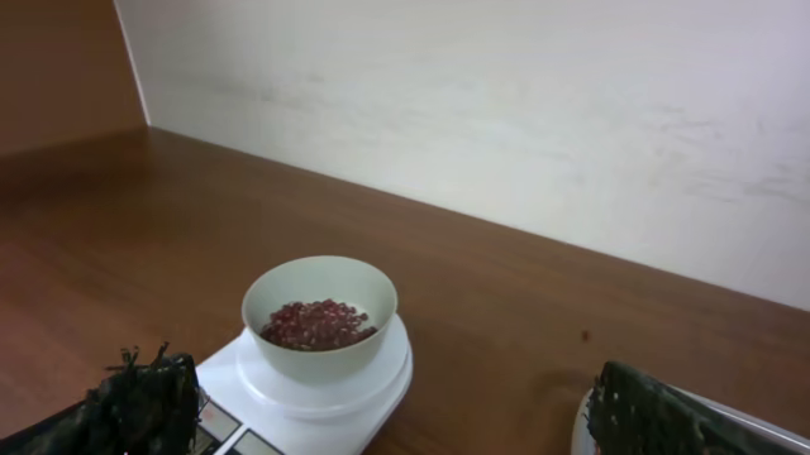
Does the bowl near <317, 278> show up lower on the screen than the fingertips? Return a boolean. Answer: false
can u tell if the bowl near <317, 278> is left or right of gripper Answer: left
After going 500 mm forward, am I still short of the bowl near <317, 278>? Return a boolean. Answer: false
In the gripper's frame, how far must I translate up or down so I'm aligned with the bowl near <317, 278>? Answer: down by 130 mm
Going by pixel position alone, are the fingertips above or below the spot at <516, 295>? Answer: below
